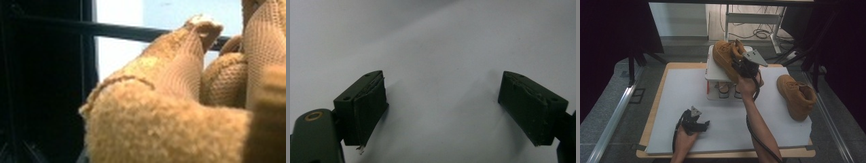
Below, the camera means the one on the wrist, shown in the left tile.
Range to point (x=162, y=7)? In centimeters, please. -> 165.7 cm
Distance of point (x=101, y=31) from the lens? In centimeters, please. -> 120.8 cm
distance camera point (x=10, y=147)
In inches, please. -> 59.9 in
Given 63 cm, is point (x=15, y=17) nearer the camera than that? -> no
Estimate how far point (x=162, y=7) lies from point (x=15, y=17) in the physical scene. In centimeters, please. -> 62.9 cm
